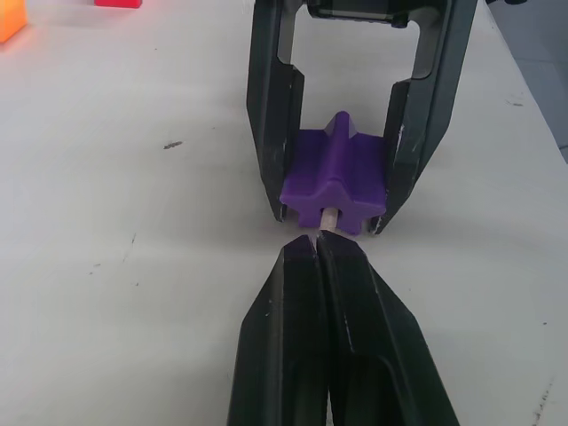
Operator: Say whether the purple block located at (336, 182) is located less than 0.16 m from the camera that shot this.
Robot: Yes.
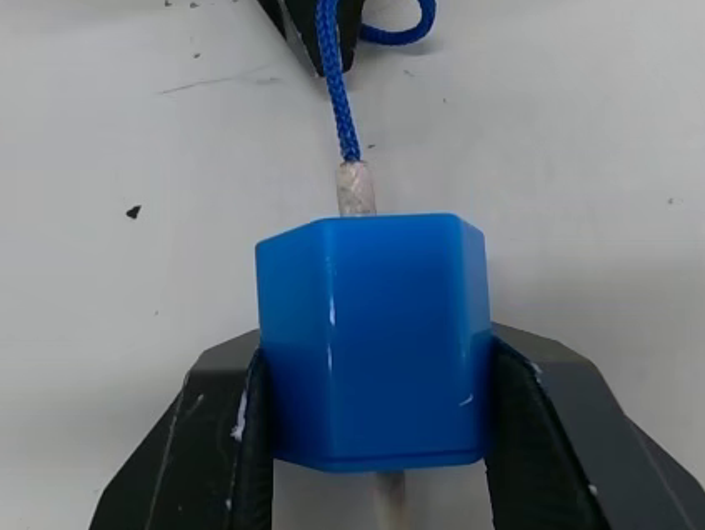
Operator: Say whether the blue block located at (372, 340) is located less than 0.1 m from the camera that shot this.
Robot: Yes.
